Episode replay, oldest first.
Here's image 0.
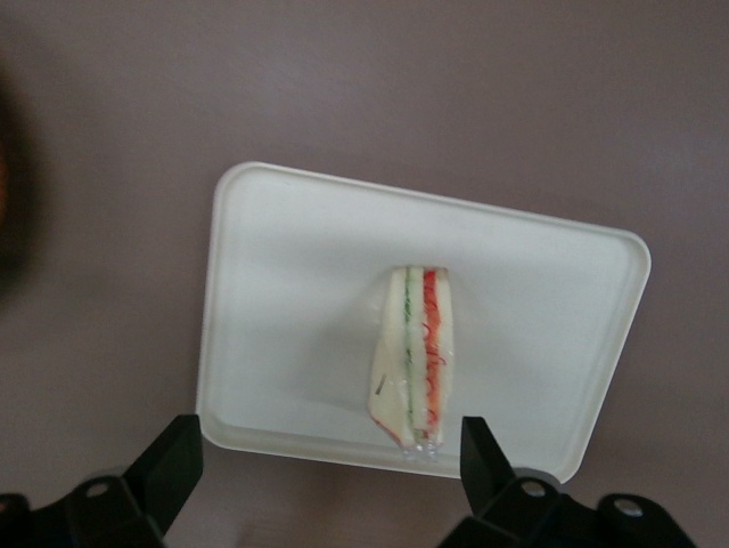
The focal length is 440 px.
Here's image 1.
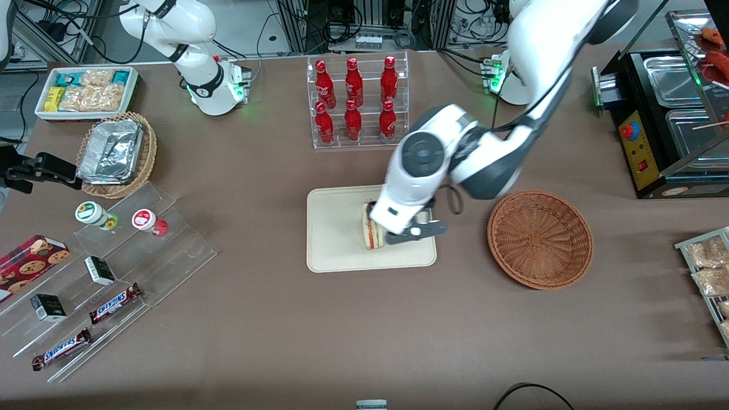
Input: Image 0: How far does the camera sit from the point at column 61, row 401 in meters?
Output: ~0.408 m
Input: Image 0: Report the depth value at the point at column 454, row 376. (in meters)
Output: ~0.416 m
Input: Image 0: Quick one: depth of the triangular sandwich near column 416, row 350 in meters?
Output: ~0.348 m
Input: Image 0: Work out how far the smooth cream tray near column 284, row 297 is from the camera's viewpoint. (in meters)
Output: ~0.389 m
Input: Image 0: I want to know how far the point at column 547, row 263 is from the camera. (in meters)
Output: ~0.391 m
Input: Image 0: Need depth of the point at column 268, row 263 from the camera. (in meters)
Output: ~0.380 m
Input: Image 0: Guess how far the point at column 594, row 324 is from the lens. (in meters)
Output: ~0.408 m
